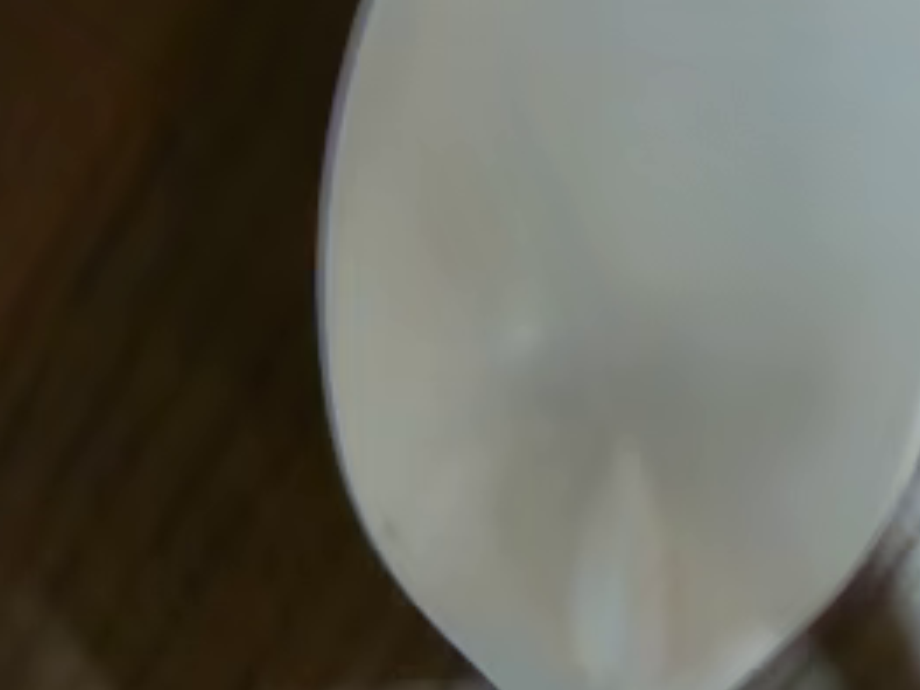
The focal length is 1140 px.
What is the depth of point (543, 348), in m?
0.079
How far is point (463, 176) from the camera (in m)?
0.074
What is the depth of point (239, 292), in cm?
7.6
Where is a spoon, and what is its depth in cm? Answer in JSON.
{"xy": [645, 194], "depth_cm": 7.5}
